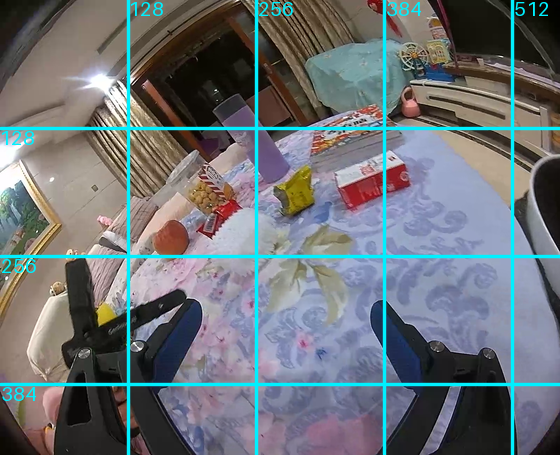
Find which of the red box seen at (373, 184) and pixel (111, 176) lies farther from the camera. pixel (111, 176)
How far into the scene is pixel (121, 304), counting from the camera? 40.0 cm
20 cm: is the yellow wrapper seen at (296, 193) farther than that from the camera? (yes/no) yes
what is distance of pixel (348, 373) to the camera 12.3 cm
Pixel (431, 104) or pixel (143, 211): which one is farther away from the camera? pixel (143, 211)
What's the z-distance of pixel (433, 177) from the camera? 19.2 cm
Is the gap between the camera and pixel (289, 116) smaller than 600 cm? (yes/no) yes
